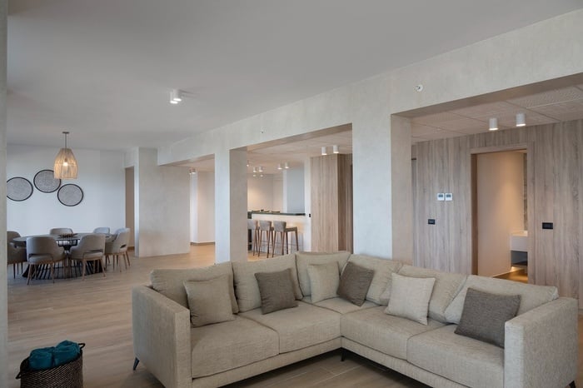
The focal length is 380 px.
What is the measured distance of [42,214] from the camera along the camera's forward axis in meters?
9.48

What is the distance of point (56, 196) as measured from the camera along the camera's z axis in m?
9.68

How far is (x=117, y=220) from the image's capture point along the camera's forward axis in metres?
10.6

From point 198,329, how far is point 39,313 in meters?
3.32

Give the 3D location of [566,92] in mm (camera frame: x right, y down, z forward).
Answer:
(2853, -1049, 3920)

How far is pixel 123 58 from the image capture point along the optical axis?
12.3 feet

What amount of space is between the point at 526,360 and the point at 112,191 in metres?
10.5

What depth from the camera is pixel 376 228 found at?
4270mm

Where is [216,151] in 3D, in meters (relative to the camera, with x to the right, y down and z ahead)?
(-1.42, -0.82, 7.21)

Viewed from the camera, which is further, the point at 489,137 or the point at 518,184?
the point at 518,184

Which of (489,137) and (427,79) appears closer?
(427,79)

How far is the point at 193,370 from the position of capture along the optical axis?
265 cm

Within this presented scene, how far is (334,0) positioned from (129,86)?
3.00 m

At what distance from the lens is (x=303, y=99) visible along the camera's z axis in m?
5.27

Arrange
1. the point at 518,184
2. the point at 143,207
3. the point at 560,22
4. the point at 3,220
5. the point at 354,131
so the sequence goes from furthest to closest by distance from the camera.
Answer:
the point at 143,207 → the point at 518,184 → the point at 354,131 → the point at 560,22 → the point at 3,220

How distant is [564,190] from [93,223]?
1048cm

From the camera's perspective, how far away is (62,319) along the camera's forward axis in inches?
188

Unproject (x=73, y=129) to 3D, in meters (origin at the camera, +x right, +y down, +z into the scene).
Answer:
(-4.22, -1.25, 7.34)

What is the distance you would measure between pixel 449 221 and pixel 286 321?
4.69m

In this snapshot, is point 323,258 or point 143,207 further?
point 143,207

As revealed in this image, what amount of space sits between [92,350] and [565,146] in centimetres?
647

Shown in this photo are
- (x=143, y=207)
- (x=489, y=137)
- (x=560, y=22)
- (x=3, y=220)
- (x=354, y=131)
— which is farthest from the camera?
(x=143, y=207)

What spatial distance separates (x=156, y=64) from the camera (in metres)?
3.88
